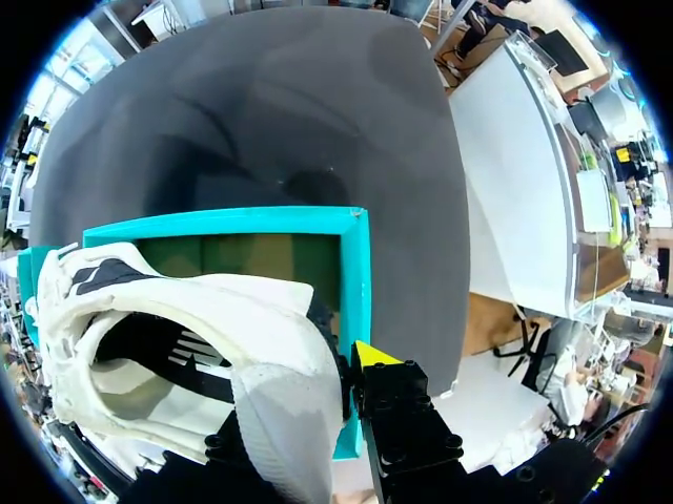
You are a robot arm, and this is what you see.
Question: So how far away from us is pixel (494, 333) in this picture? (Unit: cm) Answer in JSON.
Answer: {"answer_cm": 121.9}

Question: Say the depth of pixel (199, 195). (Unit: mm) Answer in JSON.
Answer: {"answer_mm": 299}

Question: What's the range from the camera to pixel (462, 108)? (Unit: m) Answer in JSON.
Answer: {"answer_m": 0.822}

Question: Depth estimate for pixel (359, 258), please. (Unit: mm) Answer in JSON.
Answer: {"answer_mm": 196}

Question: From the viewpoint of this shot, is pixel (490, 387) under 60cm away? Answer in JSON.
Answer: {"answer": false}

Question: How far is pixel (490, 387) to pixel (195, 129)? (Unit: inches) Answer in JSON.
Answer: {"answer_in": 71.3}

